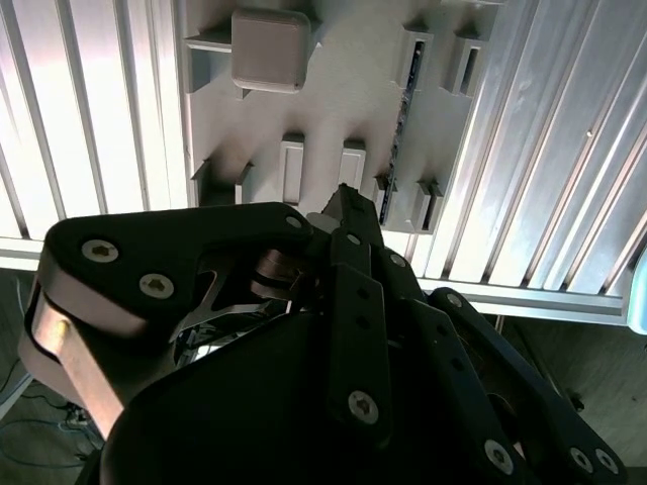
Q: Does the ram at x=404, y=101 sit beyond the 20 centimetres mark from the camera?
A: Yes
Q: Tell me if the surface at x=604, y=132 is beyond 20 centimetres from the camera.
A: Yes
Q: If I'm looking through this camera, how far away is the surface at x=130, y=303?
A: 7 centimetres
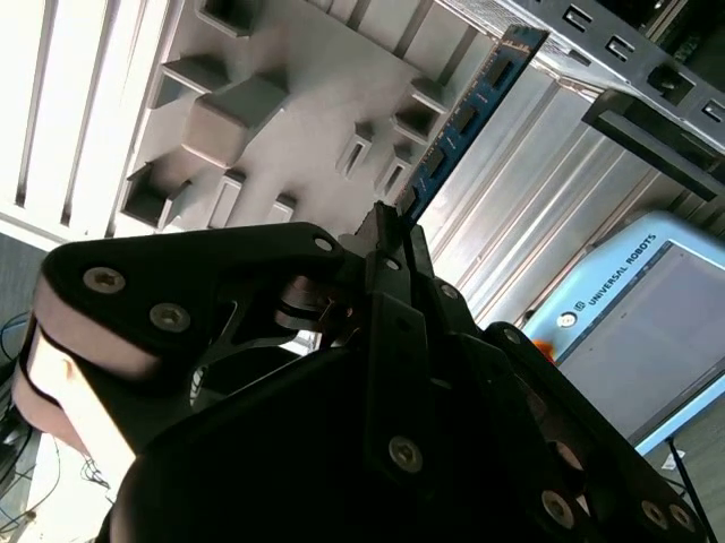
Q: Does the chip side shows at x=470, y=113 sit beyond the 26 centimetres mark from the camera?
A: No
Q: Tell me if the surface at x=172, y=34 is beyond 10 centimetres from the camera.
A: Yes
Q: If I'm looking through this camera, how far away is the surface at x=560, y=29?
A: 18 centimetres
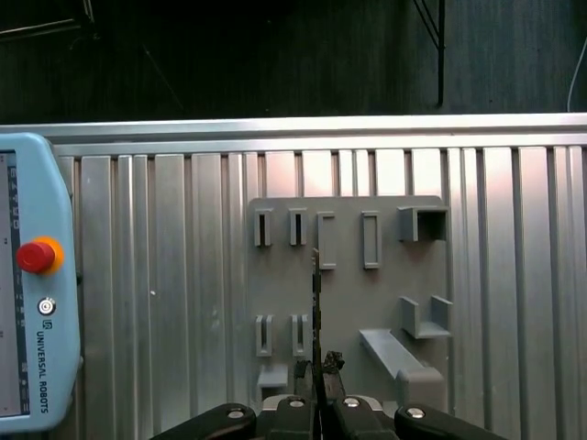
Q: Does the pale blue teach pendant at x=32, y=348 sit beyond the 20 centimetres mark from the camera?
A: Yes
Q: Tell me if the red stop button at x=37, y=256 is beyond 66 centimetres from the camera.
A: No
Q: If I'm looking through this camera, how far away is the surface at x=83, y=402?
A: 39 centimetres
